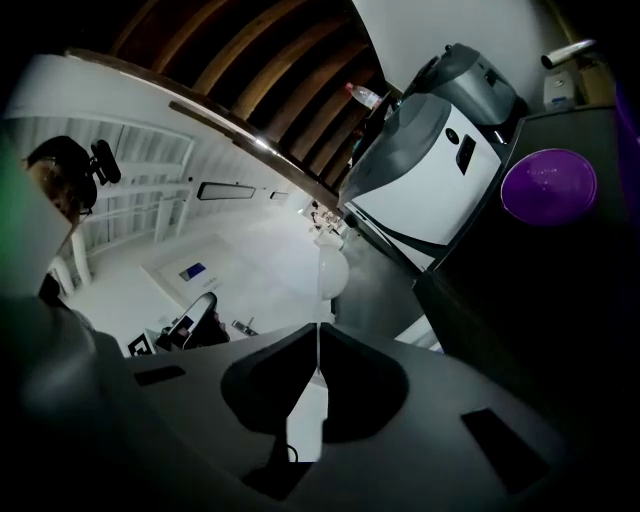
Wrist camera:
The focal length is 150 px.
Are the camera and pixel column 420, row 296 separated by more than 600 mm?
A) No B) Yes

A) No

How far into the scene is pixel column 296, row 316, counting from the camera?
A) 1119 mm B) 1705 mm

B) 1705 mm

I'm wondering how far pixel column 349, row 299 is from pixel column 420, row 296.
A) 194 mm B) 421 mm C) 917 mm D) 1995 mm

D) 1995 mm

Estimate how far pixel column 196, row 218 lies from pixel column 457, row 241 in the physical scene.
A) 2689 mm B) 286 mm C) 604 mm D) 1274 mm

A) 2689 mm

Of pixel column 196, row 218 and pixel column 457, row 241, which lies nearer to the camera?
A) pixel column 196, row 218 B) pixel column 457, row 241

B) pixel column 457, row 241

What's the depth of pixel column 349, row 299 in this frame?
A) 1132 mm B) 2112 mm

B) 2112 mm

